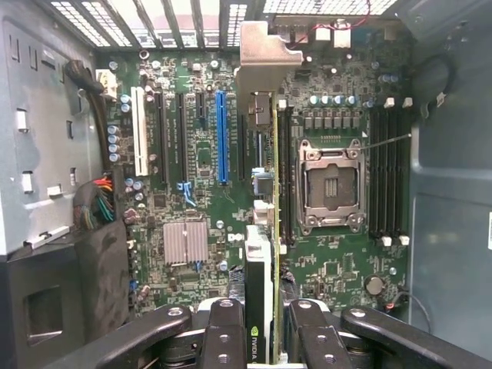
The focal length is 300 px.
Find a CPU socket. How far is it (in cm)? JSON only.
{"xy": [330, 181], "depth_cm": 32.6}
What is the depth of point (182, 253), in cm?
31.7
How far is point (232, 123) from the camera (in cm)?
31.4
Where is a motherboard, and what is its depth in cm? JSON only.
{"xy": [198, 168], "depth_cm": 31.6}
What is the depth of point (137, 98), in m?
0.294
